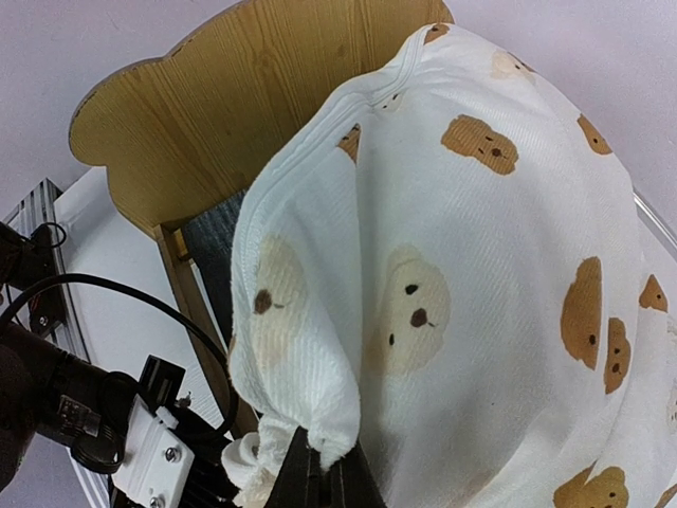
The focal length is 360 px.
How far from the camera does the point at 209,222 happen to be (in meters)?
0.355

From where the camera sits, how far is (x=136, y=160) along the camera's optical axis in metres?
0.269

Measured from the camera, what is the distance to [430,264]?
124 millimetres

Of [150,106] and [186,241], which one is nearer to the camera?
[150,106]

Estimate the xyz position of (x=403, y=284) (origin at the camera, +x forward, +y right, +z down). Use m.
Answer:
(0.122, 0.025, 0.010)

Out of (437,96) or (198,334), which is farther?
(198,334)

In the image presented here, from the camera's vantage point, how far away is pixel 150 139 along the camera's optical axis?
0.260 metres

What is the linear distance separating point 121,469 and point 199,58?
265 millimetres

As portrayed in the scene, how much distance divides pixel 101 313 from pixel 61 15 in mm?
433

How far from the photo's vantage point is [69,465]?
0.336 meters

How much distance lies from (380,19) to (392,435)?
316mm

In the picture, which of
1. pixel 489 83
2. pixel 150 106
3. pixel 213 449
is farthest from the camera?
pixel 150 106

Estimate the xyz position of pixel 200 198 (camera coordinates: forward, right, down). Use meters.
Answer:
(0.349, -0.132, -0.057)

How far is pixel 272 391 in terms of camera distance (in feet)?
0.274

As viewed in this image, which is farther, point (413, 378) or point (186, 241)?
point (186, 241)

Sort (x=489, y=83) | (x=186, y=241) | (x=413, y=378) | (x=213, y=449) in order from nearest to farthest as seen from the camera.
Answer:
(x=413, y=378), (x=213, y=449), (x=489, y=83), (x=186, y=241)

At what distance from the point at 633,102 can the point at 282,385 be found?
496mm

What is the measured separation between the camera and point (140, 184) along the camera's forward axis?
0.292 m

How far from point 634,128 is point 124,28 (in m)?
0.729

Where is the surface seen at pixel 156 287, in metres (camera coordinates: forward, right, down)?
(0.429, -0.225, 0.042)

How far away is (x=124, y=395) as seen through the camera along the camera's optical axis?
179mm

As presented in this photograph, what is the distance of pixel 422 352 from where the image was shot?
0.109 metres

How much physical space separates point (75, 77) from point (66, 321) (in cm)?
37.3
